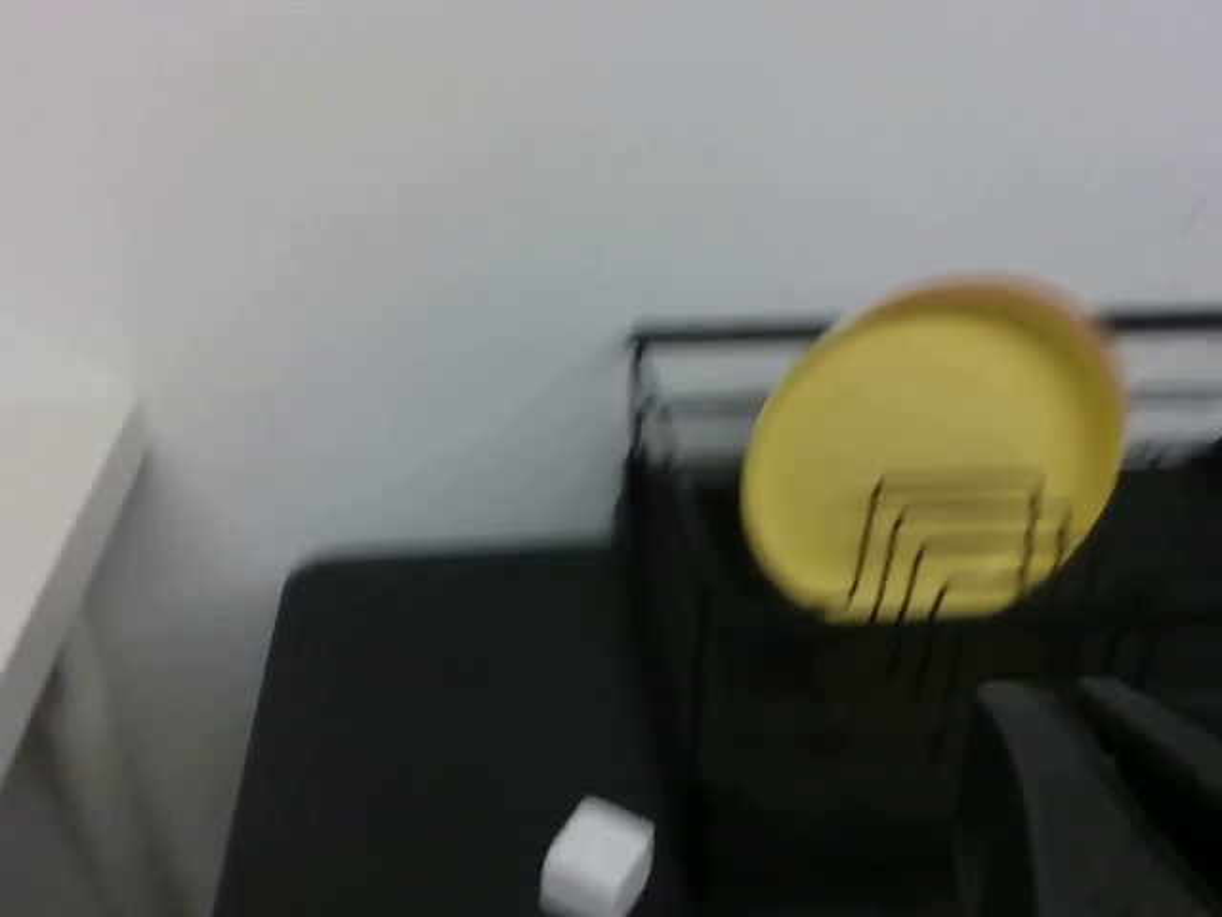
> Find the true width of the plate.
about 197 millimeters
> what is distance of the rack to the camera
about 560 millimeters
